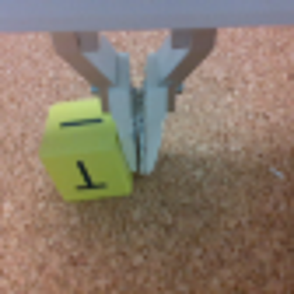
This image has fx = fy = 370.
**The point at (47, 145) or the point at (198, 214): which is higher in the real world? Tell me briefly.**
The point at (47, 145) is higher.

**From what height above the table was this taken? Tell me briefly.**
It's 14.5 cm up.

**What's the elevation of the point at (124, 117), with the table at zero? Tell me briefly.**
It's 4.0 cm up.

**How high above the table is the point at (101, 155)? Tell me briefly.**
Its height is 3.1 cm.

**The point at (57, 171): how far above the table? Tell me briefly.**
It's 2.4 cm up.

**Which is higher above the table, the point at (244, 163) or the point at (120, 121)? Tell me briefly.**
The point at (120, 121) is higher.

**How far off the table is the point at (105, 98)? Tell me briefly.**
Its height is 5.2 cm.

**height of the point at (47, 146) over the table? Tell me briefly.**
It's 3.6 cm up.

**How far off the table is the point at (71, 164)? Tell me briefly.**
It's 2.7 cm up.

